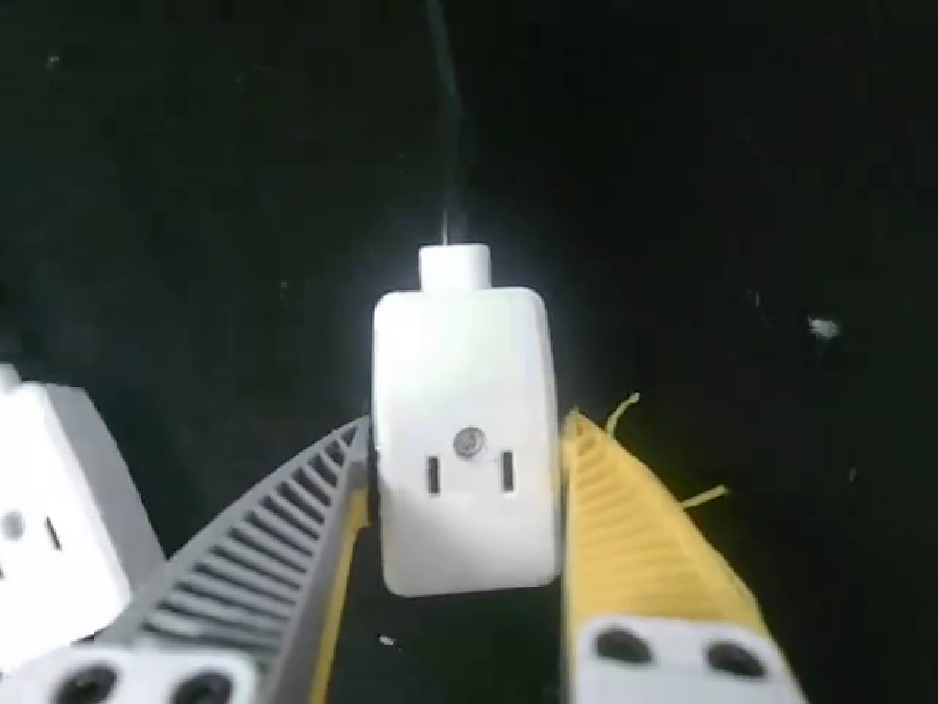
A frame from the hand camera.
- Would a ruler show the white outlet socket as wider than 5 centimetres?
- no
